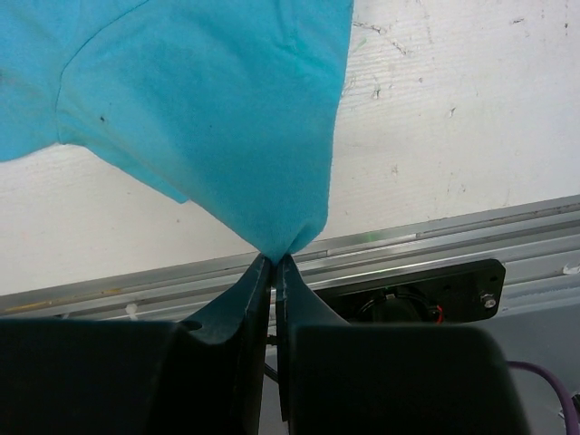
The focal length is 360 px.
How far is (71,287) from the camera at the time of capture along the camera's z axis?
11.53 inches

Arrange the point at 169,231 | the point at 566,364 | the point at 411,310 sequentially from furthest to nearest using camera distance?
the point at 566,364 → the point at 411,310 → the point at 169,231

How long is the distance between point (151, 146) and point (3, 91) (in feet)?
0.284

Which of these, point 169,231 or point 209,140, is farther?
point 169,231

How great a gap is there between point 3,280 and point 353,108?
0.303m

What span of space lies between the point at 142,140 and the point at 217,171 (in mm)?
47

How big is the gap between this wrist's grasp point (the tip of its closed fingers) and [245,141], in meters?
0.095

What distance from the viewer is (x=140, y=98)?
0.660 ft

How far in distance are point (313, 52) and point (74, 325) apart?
0.633ft

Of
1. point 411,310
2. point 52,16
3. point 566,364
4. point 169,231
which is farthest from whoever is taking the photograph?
point 566,364

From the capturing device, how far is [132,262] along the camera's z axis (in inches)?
11.01

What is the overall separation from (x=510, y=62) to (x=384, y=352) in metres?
0.239

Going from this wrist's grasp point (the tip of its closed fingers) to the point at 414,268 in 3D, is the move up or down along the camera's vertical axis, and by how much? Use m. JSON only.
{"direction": "down", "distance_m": 0.023}

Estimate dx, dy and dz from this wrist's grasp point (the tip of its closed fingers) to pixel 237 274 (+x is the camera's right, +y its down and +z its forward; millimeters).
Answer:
(-37, 26, 147)

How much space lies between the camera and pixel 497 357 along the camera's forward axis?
33 mm

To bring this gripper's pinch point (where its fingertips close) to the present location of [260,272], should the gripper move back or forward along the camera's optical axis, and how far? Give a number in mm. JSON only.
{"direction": "back", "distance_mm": 26}

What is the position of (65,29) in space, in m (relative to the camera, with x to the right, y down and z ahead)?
(-0.118, -0.102, 0.185)

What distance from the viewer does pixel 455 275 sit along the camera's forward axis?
0.303 meters

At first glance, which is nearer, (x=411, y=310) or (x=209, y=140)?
(x=209, y=140)

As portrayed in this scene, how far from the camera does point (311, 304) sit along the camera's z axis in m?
0.093

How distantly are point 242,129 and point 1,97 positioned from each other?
0.139 m

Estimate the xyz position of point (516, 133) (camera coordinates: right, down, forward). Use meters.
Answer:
(0.151, -0.060, 0.234)

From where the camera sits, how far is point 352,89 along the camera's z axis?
0.212 m

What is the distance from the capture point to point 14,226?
255 mm

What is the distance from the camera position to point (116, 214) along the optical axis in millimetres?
253

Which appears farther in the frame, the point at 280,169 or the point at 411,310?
the point at 411,310

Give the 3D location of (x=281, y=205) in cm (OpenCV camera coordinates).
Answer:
(-0.6, -1.1, 23.1)
